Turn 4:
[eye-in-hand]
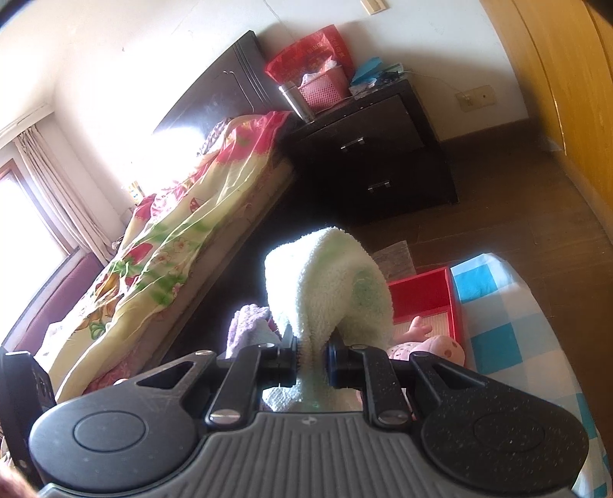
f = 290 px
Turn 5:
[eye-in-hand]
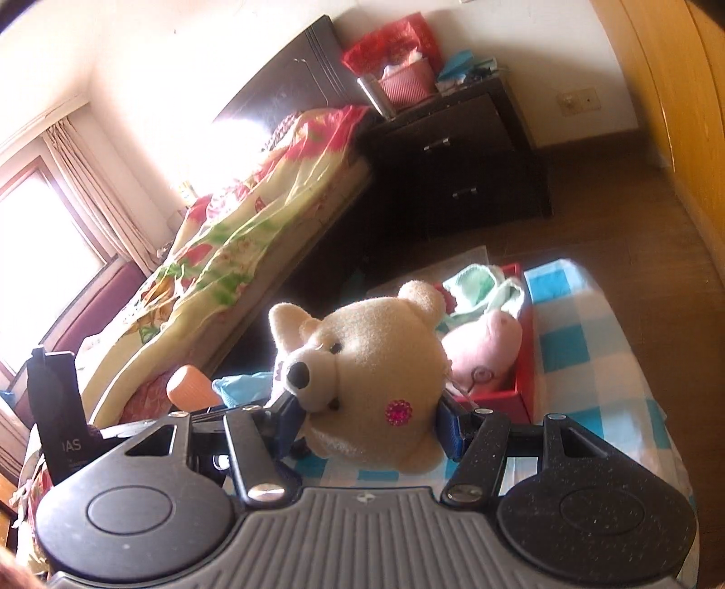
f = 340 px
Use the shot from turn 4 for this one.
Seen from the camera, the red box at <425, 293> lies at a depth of 34.5 centimetres.
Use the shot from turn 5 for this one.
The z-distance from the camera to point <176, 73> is 153.3 centimetres.
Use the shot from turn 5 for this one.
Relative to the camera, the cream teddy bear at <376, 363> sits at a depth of 11.4 centimetres.
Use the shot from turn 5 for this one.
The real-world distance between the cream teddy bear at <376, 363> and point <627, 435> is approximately 27.6 centimetres.
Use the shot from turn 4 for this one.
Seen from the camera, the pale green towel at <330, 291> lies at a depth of 11.5 centimetres.
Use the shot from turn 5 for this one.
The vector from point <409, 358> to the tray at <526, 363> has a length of 23.6 centimetres.
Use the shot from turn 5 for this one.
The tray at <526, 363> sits 30.1 centimetres from the camera.
